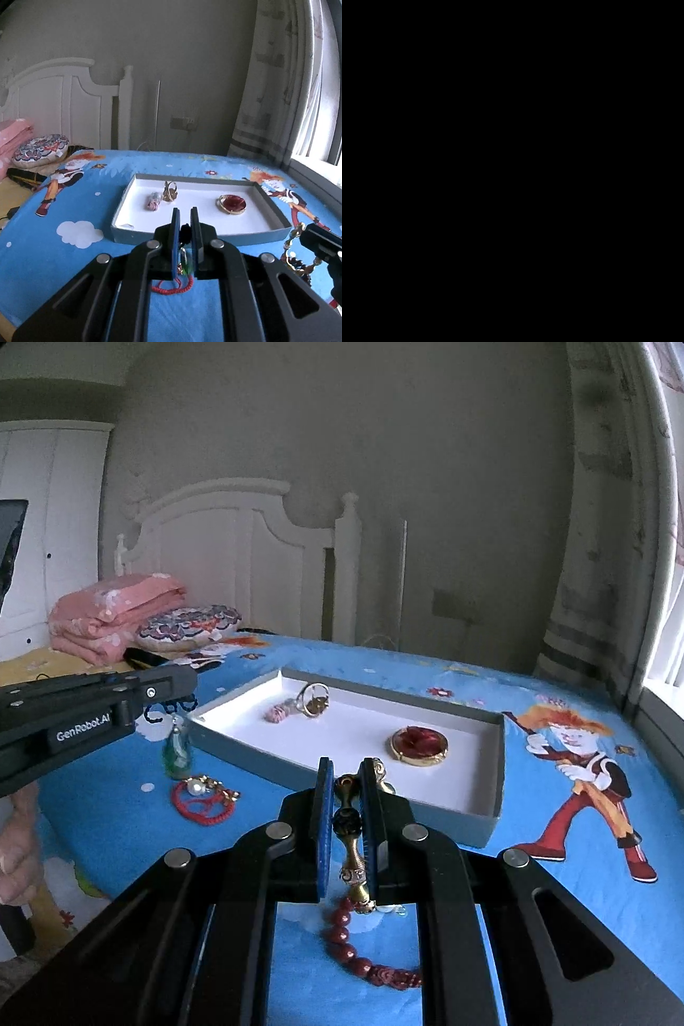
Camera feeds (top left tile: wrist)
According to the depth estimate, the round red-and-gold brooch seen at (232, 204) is 0.296 m from the camera.
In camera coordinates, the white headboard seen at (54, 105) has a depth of 0.872 m.
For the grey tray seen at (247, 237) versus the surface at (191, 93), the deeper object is the surface at (191, 93).
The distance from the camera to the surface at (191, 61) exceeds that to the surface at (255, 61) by 0.199 m.
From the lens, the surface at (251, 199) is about 0.343 m away.
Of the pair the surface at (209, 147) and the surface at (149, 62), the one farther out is the surface at (209, 147).
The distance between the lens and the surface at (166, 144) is 1.068 m.
